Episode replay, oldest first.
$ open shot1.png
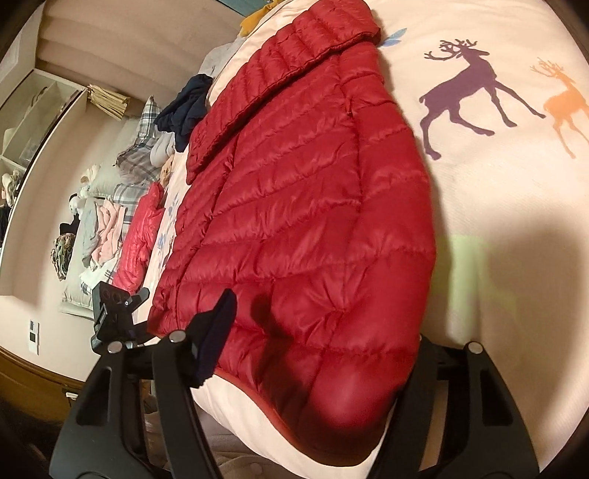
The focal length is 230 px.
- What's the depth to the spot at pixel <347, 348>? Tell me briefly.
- 0.076m, roughly.
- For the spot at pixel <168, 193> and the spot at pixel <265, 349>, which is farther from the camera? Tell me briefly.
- The spot at pixel <168, 193> is the more distant one.
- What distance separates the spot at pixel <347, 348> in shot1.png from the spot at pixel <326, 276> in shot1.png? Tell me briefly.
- Looks like 0.035m.
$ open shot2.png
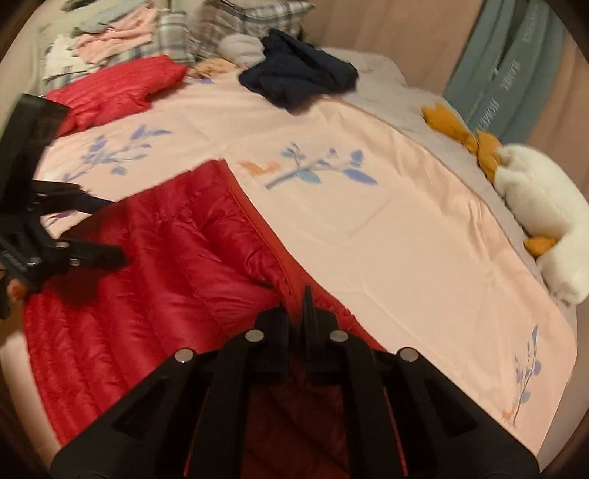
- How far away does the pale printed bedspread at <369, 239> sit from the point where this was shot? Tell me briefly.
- 0.306m or so.
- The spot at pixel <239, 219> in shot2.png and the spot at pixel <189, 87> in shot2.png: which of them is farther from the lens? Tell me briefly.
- It's the spot at pixel <189, 87> in shot2.png.
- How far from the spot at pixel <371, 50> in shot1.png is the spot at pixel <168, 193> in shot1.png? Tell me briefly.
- My estimate is 0.866m.
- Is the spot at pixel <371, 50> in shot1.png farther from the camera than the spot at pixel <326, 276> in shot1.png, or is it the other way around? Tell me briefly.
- The more distant is the spot at pixel <371, 50> in shot1.png.
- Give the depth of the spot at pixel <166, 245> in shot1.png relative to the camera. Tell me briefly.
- Around 0.547m.
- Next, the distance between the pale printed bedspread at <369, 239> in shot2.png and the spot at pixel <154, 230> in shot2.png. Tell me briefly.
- Around 0.261m, point to point.
